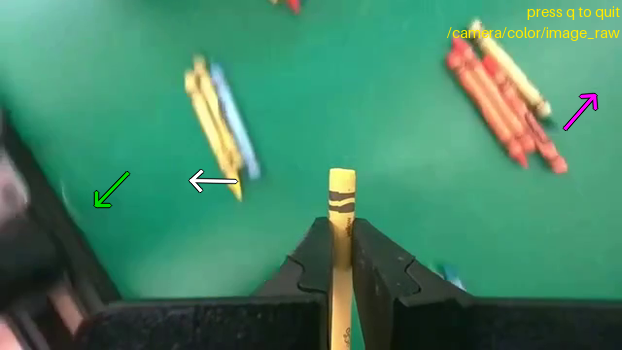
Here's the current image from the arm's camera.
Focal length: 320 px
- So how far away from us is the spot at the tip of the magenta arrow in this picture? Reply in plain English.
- About 21.0 cm from the camera.
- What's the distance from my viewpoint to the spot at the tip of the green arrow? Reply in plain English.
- Close to 23.9 cm.
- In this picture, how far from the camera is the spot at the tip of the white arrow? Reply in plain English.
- Looks like 23.3 cm.
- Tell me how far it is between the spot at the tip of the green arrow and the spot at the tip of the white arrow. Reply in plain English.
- Approximately 7.8 cm.
